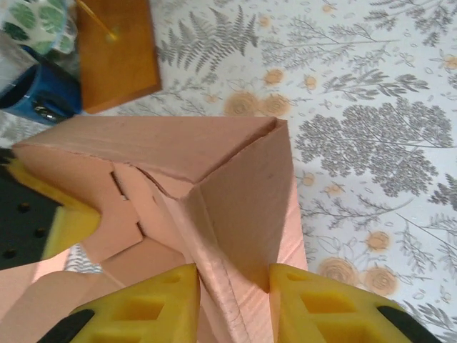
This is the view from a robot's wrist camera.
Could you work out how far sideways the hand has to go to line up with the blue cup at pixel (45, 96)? Centering the tool tip on the blue cup at pixel (45, 96) calls for a sideways translation of 23.3 centimeters to the left.
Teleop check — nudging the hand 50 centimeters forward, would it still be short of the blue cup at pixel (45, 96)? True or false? False.
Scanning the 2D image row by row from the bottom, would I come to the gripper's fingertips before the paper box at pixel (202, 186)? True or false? True.
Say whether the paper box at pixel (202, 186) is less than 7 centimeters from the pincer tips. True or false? True.
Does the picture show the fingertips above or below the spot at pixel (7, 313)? In the picture, the fingertips are above the spot at pixel (7, 313).
